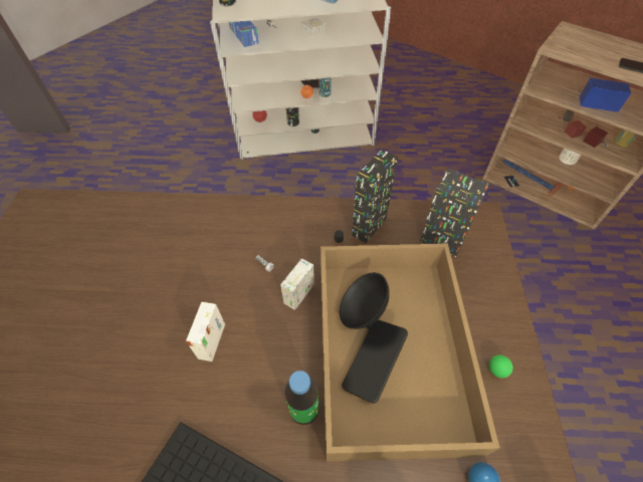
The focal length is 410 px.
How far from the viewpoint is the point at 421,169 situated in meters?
2.29

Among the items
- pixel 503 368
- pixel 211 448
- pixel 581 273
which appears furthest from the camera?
pixel 581 273

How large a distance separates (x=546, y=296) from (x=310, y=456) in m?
1.52

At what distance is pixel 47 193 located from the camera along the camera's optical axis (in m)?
1.04

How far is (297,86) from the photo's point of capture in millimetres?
2230

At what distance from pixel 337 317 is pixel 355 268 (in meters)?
0.12

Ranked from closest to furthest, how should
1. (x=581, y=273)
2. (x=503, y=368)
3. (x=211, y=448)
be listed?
(x=211, y=448), (x=503, y=368), (x=581, y=273)

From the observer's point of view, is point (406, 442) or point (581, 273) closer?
point (406, 442)

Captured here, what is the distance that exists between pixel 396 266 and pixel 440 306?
0.409 feet

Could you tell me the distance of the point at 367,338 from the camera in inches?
30.49

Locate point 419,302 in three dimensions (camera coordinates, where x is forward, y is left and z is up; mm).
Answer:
(844, -201, -127)

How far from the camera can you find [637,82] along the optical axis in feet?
5.01

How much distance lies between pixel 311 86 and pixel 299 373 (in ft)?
6.23

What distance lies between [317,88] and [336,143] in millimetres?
330

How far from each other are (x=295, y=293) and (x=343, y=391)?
19.8cm

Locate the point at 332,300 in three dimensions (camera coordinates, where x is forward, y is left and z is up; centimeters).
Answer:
(84.8, -2.2, -12.3)

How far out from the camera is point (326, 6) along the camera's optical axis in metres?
1.81

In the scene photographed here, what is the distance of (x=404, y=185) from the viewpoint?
2217mm

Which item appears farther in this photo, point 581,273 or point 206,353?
point 581,273

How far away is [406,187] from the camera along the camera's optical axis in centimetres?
220.8

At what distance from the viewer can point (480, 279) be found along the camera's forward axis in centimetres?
87.9

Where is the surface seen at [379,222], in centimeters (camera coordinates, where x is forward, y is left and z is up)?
(94.3, -13.2, 4.3)
